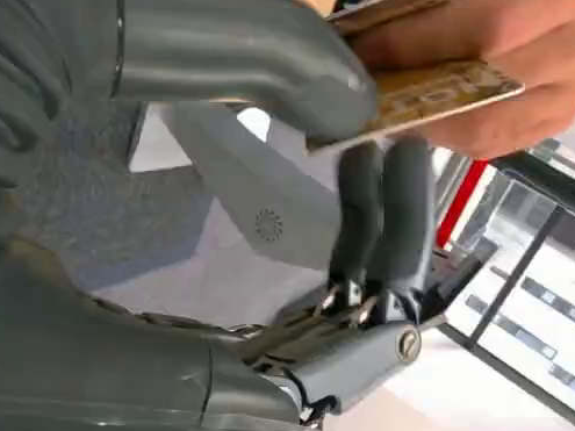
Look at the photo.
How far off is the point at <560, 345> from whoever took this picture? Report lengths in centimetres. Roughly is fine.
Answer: 350 cm.
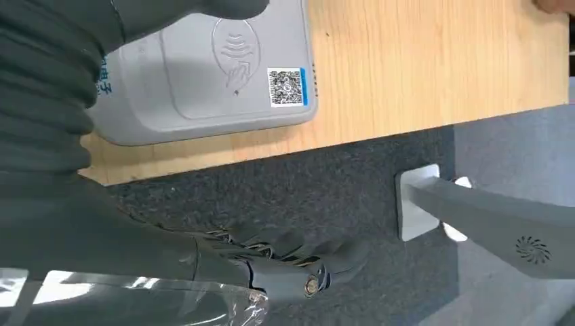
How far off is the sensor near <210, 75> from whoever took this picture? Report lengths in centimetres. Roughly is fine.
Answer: 15 cm.
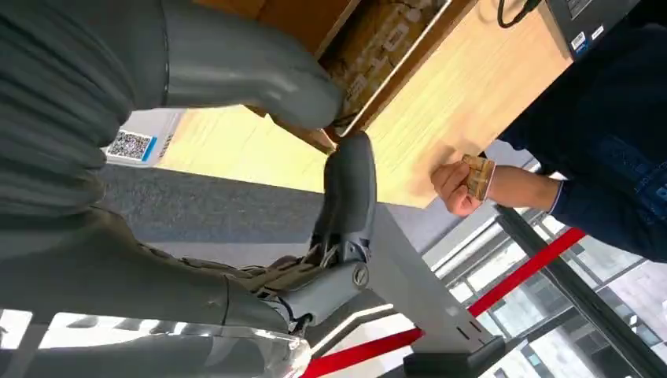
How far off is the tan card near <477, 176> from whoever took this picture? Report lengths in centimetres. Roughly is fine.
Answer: 48 cm.
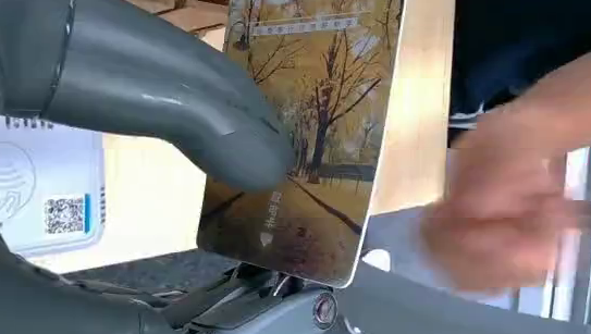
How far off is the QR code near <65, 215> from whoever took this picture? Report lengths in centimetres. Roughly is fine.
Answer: 25 cm.
